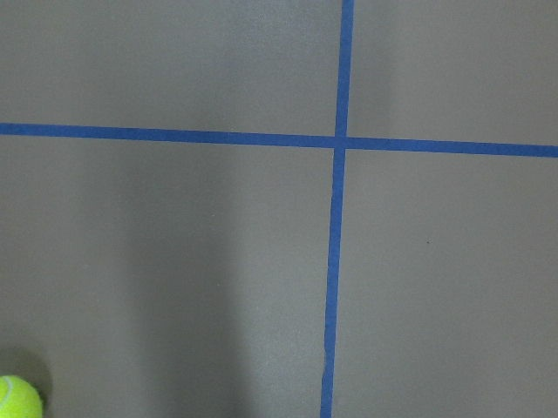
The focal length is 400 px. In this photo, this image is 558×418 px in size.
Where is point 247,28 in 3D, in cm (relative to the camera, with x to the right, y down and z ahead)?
(-2.8, -15.4, 34.5)

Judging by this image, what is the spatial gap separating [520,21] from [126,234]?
0.39 metres

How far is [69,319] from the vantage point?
358mm

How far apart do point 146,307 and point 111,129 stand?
0.525 feet

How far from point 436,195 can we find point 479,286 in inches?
3.60

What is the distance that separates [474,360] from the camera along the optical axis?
0.36m

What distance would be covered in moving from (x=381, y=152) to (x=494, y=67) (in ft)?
0.40

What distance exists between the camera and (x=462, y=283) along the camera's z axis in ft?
1.18

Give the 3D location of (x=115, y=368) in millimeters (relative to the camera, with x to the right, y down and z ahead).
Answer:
(-147, 145, 361)

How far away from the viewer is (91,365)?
36.1 cm

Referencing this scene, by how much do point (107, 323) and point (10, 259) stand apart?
0.333ft

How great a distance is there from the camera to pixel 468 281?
36.0cm

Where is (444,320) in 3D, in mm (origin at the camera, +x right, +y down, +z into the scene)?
(149, 102, 362)

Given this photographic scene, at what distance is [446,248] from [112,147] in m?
0.31

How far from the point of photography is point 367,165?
35.3 centimetres

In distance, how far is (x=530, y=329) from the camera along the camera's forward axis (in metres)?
0.36

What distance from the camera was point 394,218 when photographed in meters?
0.36

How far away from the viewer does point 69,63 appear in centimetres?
34.5
